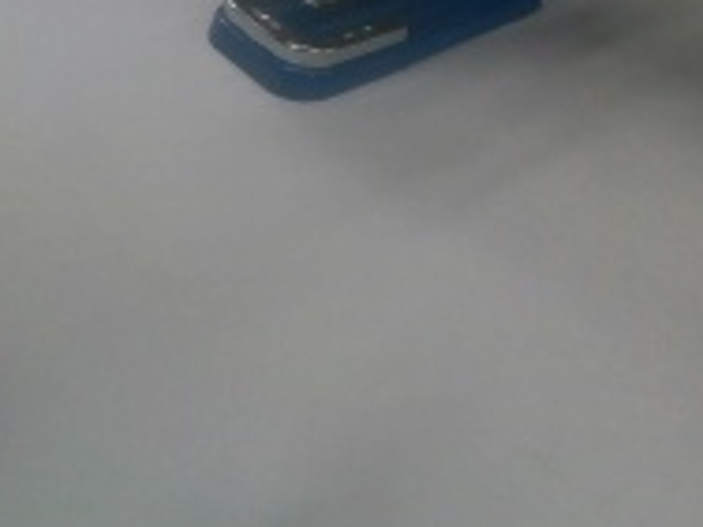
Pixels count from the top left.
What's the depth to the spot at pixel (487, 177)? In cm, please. around 25.0 cm
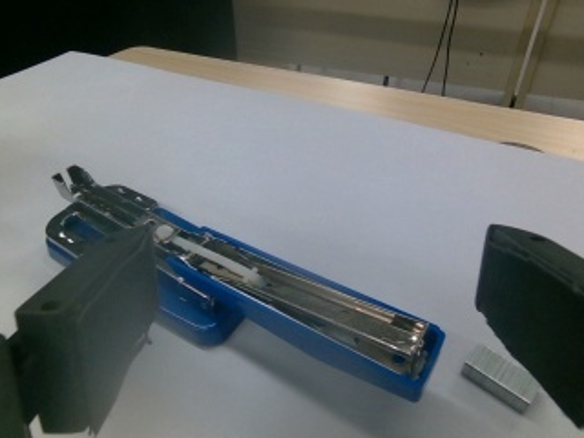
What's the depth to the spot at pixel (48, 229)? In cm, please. around 21.8 cm
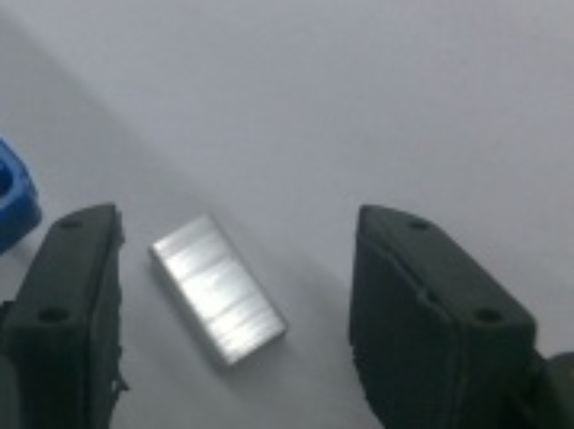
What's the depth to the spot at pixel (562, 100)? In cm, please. around 14.5 cm
